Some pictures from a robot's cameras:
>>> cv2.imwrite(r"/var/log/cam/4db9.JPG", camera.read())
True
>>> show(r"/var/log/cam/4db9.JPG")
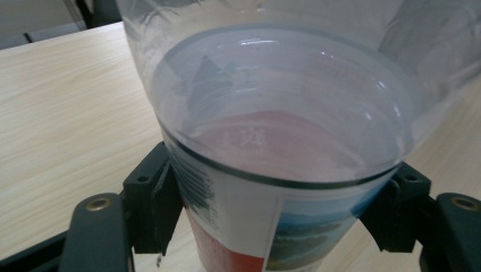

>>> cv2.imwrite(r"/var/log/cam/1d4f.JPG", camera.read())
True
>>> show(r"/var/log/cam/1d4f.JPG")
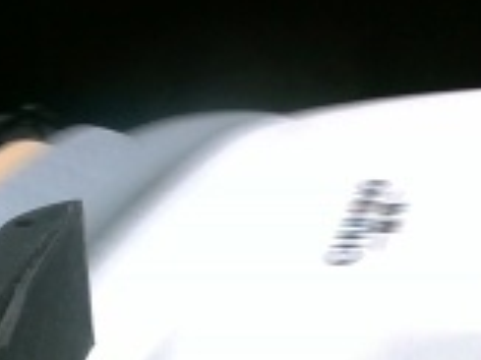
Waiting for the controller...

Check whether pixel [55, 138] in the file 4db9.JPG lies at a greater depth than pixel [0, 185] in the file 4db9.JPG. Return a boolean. true
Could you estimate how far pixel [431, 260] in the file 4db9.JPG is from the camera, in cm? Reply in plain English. The distance between the lens and pixel [431, 260] in the file 4db9.JPG is 6.9 cm.
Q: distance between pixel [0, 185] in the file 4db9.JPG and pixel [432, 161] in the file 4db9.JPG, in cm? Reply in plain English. Measured point to point, pixel [0, 185] in the file 4db9.JPG and pixel [432, 161] in the file 4db9.JPG are 35.6 cm apart.
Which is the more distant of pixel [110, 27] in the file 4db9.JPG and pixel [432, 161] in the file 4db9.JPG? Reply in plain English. Of pixel [110, 27] in the file 4db9.JPG and pixel [432, 161] in the file 4db9.JPG, the one with the larger depth is pixel [110, 27] in the file 4db9.JPG.
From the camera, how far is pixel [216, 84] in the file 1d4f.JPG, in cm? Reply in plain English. The distance from the camera to pixel [216, 84] in the file 1d4f.JPG comes out to 125.4 cm.
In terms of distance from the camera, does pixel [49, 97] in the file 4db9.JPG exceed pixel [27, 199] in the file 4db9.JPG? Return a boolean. true
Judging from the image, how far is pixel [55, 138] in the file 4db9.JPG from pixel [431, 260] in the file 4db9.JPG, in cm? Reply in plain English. As the crow flies, pixel [55, 138] in the file 4db9.JPG to pixel [431, 260] in the file 4db9.JPG is 26.7 cm.
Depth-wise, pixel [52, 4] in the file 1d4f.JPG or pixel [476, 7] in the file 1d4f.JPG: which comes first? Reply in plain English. Comparing pixel [52, 4] in the file 1d4f.JPG with pixel [476, 7] in the file 1d4f.JPG, the nearer to the camera is pixel [476, 7] in the file 1d4f.JPG.
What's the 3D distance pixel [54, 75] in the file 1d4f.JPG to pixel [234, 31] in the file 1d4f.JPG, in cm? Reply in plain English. A straight line from pixel [54, 75] in the file 1d4f.JPG to pixel [234, 31] in the file 1d4f.JPG would be 46.4 cm long.
